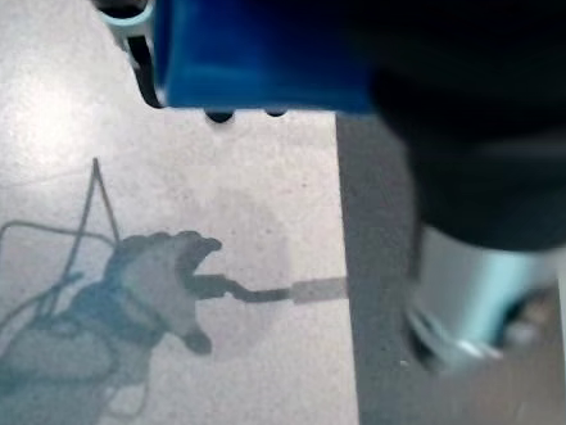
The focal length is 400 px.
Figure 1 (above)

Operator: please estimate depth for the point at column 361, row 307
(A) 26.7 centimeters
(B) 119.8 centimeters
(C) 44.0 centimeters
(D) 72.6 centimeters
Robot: C
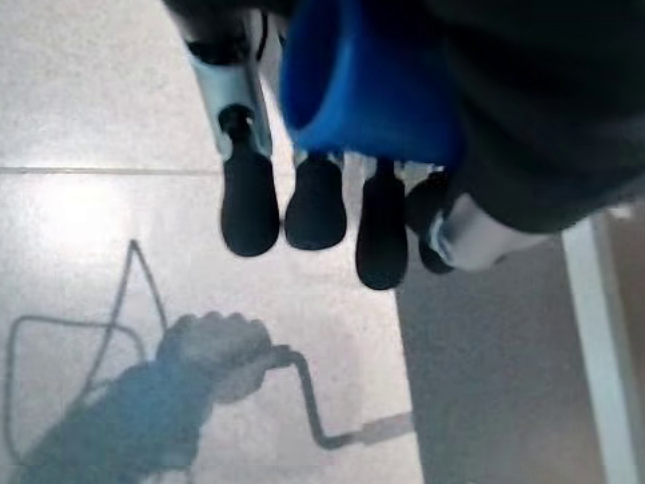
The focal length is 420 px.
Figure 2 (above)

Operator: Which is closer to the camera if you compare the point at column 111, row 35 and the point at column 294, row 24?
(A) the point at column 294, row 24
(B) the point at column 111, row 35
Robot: A
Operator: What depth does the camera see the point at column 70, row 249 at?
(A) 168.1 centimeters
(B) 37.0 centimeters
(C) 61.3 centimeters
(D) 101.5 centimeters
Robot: B
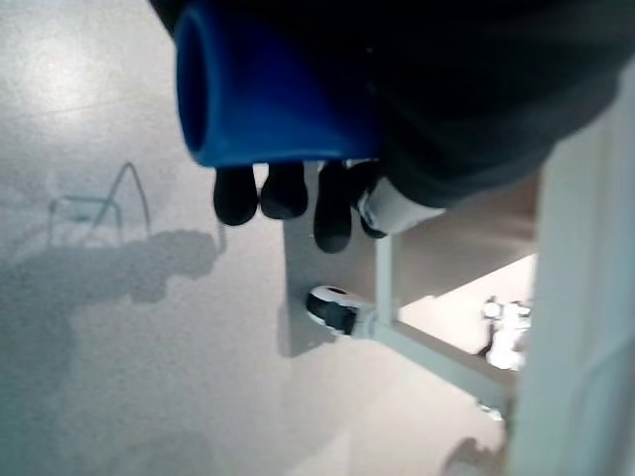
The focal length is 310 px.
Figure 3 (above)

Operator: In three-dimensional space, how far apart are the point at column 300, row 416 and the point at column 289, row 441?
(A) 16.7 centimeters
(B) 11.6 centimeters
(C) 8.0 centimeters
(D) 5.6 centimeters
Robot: D
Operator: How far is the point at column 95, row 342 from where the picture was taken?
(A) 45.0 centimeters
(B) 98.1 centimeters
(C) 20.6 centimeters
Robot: A
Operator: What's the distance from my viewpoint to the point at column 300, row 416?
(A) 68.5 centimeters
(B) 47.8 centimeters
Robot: A
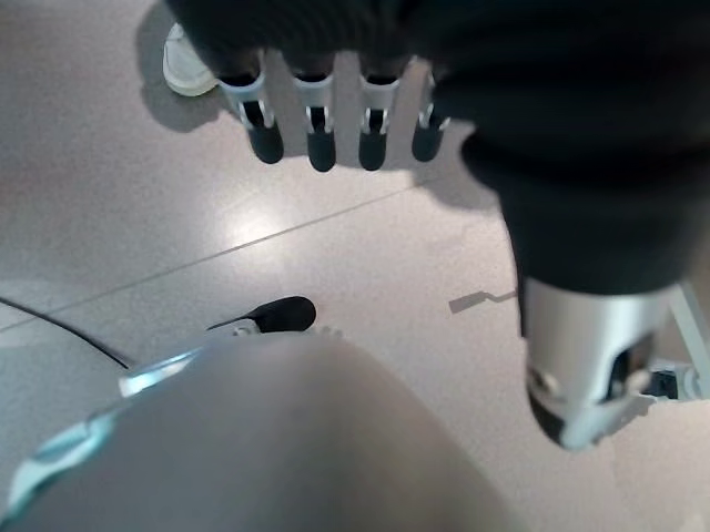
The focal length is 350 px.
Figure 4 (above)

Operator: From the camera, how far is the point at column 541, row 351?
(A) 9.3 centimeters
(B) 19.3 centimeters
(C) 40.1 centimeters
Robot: A
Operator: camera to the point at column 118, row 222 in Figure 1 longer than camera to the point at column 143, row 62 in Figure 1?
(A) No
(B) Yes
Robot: B
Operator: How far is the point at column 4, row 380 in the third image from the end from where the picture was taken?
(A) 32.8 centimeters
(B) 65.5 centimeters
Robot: A
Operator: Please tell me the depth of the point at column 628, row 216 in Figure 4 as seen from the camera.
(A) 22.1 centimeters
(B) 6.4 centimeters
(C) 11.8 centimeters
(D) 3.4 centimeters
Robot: B
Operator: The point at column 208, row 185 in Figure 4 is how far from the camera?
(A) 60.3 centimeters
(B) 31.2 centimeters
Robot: A
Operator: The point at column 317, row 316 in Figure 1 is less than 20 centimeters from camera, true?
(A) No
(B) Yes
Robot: A
